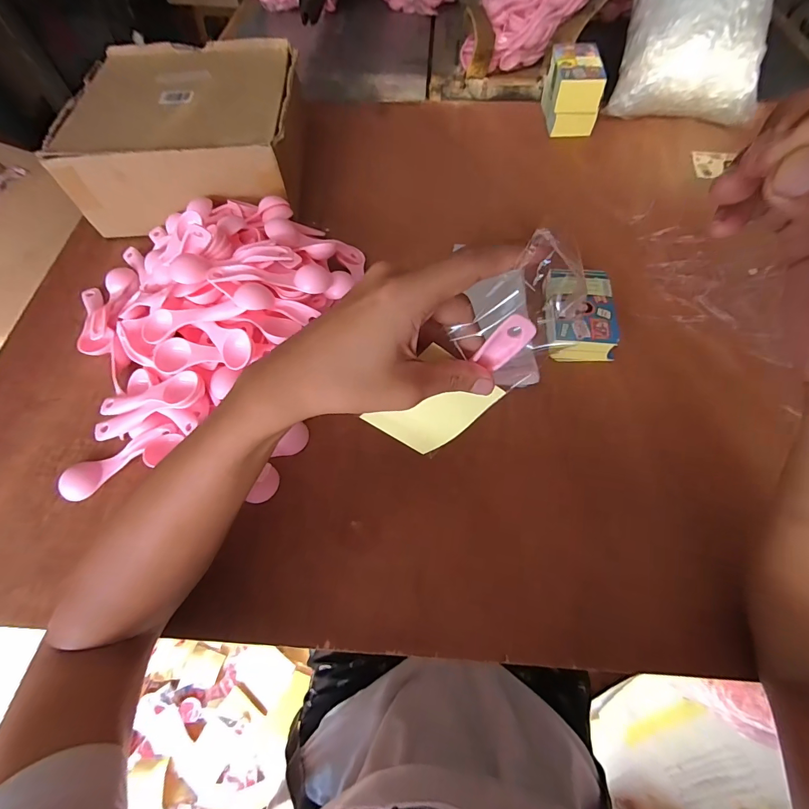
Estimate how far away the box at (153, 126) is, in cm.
53.0
